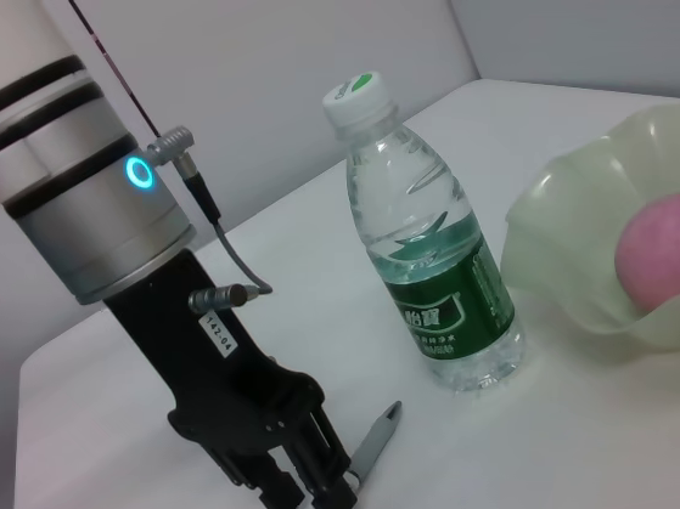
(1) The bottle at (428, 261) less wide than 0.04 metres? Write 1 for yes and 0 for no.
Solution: 0
